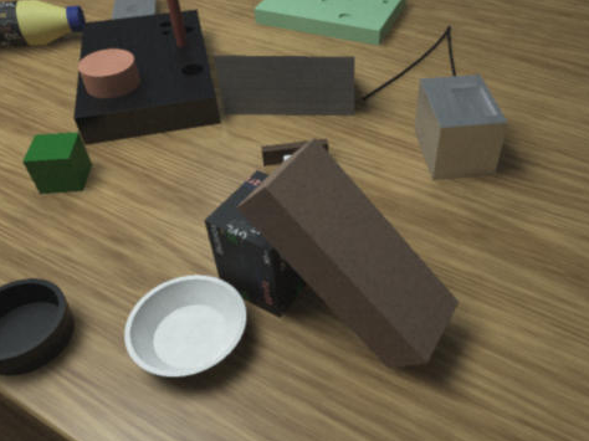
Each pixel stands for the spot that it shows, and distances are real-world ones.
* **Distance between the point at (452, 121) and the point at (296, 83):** 16.8 centimetres
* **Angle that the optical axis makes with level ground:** 46 degrees
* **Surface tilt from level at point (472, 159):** 90 degrees
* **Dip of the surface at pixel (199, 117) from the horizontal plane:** 90 degrees
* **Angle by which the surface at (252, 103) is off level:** 90 degrees
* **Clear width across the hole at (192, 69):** 2.3 centimetres
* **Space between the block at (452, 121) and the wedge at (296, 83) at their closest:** 6.5 centimetres
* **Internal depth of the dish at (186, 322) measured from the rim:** 1.5 centimetres
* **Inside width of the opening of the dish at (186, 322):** 7.2 centimetres
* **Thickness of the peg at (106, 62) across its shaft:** 5.2 centimetres
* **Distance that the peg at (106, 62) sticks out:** 2.4 centimetres
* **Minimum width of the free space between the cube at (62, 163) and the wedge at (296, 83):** 13.7 centimetres
